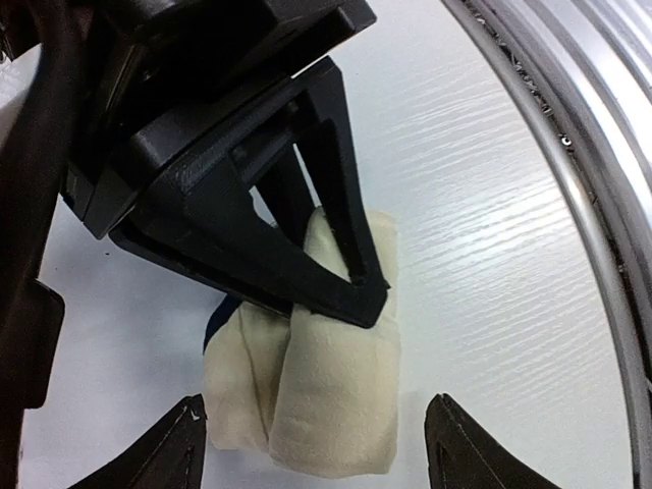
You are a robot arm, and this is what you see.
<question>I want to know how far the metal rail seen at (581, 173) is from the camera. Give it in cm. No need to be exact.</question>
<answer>Close to 12 cm.</answer>
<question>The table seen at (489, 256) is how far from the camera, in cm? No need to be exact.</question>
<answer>13 cm, roughly.</answer>
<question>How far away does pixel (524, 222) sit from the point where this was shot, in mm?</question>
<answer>I'd estimate 124 mm.</answer>
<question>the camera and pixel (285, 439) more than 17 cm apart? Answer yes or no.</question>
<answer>no</answer>
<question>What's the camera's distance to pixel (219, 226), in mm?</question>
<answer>The depth is 64 mm.</answer>
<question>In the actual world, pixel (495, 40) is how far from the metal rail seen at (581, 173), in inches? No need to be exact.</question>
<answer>Straight line: 3 in.</answer>
